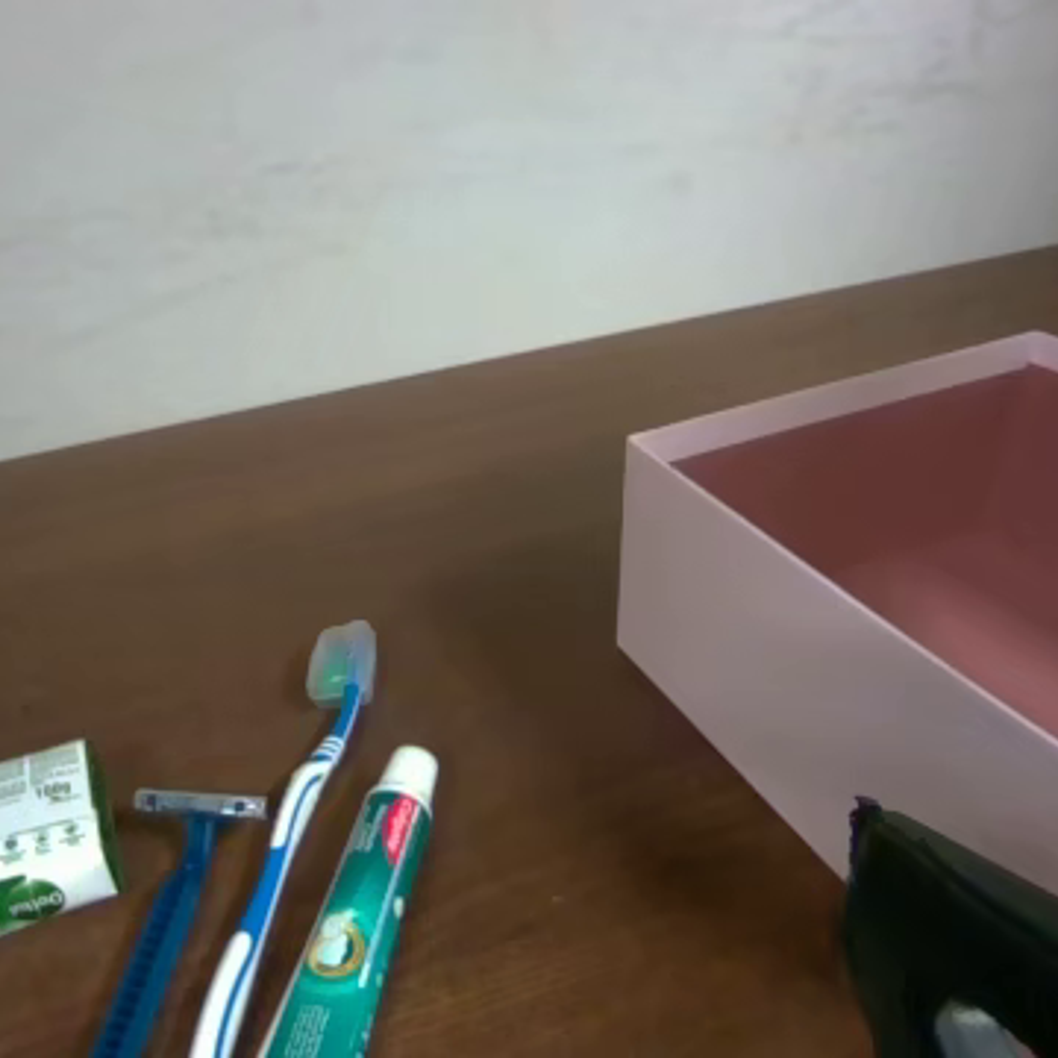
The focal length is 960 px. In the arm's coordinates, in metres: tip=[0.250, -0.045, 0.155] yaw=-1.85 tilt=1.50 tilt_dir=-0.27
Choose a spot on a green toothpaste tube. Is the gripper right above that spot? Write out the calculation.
Green toothpaste tube: pixel (339, 994)
Where the gripper would land: below the image
Gap right in the image ≈ -0.027 m
Gap up in the image ≈ 0.088 m
Image right, in the arm's axes = (cos(yaw), sin(yaw)) = (cos(-1.85), sin(-1.85)) = (-0.276, -0.961)
Image up, in the arm's axes = (-sin(yaw), cos(yaw)) = (0.961, -0.276)
Move = gap right × image right + gap up × image up = -0.027 × (-0.276, -0.961) + 0.088 × (0.961, -0.276) = (0.092, 0.002) m
Goal = tip + move = (0.250, -0.045) + (0.092, 0.002) = (0.342, -0.043) m
Length of the move = √(0.092² + 0.002²) = 0.092 m
Lined up (within 0.02 m)? 0.092 ≥ 0.02, so no
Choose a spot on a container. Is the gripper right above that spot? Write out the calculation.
Container: pixel (971, 615)
Where the gripper would land: below the image
Gap right in the image ≈ 0.217 m
Gap up in the image ≈ 0.246 m
Image right, in the arm's axes = (cos(yaw), sin(yaw)) = (cos(-1.85), sin(-1.85)) = (-0.276, -0.961)
Image up, in the arm's axes = (-sin(yaw), cos(yaw)) = (0.961, -0.276)
Move = gap right × image right + gap up × image up = 0.217 × (-0.276, -0.961) + 0.246 × (0.961, -0.276) = (0.177, -0.276) m
Goal = tip + move = (0.250, -0.045) + (0.177, -0.276) = (0.427, -0.321) m
Length of the move = √(0.177² + (-0.276)²) = 0.328 m
Lined up (within 0.02 m)? 0.328 ≥ 0.02, so no
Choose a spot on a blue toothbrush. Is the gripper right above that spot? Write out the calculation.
Blue toothbrush: pixel (345, 645)
Where the gripper would land: below the image
Gap right in the image ≈ -0.032 m
Gap up in the image ≈ 0.238 m
Image right, in the arm's axes = (cos(yaw), sin(yaw)) = (cos(-1.85), sin(-1.85)) = (-0.276, -0.961)
Image up, in the arm's axes = (-sin(yaw), cos(yaw)) = (0.961, -0.276)
Move = gap right × image right + gap up × image up = -0.032 × (-0.276, -0.961) + 0.238 × (0.961, -0.276) = (0.238, -0.035) m
Goal = tip + move = (0.250, -0.045) + (0.238, -0.035) = (0.488, -0.080) m
Length of the move = √(0.238² + (-0.035)²) = 0.241 m
Lined up (within 0.02 m)? 0.241 ≥ 0.02, so no
